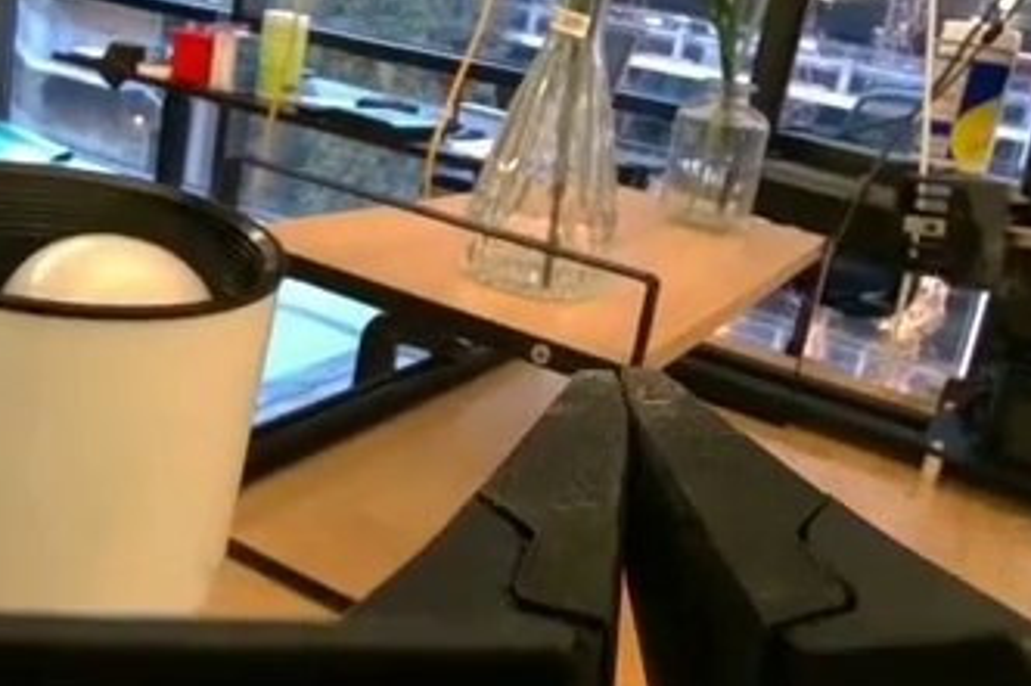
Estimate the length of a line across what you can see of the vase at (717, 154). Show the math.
Actual size ≈ 6.1 cm
Edge pixels: (672, 144), (763, 164)
Apparent size = √((763 - 672)² + (164 - 144)²) = 93 px
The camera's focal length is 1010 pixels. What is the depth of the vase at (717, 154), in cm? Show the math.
Depth = focal length · actual size / apparent size = 1010 · 6.1 / 93 = 66.2 cm
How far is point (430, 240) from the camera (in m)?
0.472
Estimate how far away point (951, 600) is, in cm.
5.9
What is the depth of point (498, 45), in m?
3.526
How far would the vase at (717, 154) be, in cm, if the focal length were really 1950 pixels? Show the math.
Depth = focal length · actual size / apparent size = 1950 · 6.1 / 93 = 127.9 cm
